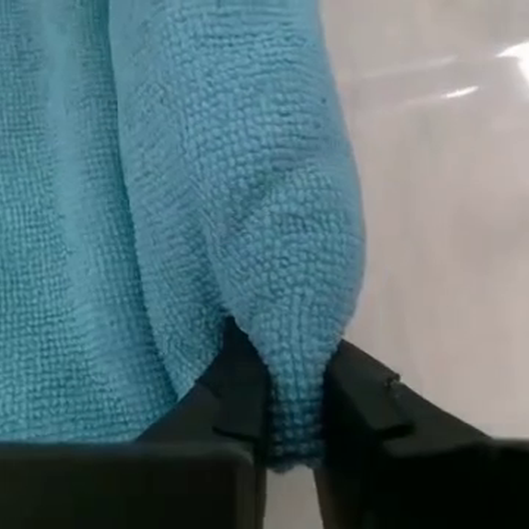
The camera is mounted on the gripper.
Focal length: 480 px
Input: How far ahead, along the approach direction, is the turquoise towel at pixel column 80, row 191 from the gripper fingers? Reply in plain English.
Output: Around 3 centimeters to go.
Input: how much do i slide the jaws over and up or down so they're lined up on the turquoise towel
Reply in plain English.
Output: I'd say 5 centimeters left and 3 centimeters up.
